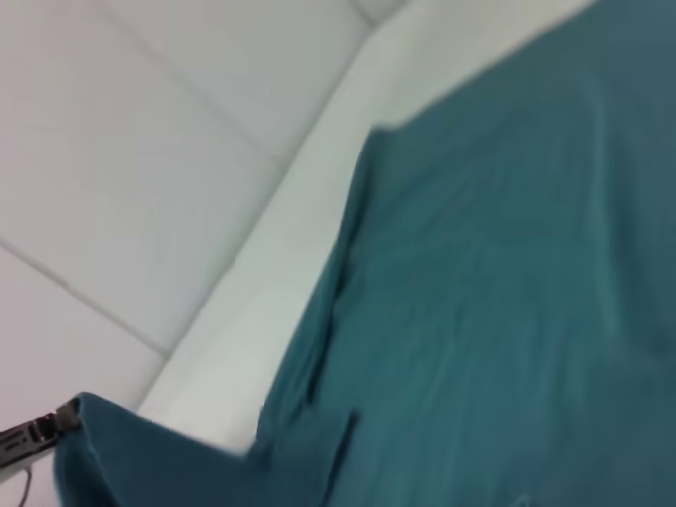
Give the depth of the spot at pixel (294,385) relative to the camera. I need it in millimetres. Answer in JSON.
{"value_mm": 560}
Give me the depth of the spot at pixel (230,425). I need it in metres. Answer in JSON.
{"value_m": 0.667}
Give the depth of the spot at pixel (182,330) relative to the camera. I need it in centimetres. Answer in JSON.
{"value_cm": 101.3}
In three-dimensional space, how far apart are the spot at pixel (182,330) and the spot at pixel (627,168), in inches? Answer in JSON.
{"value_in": 29.9}
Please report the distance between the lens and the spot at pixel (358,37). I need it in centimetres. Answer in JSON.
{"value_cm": 129.5}
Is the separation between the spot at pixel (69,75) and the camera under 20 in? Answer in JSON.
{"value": false}
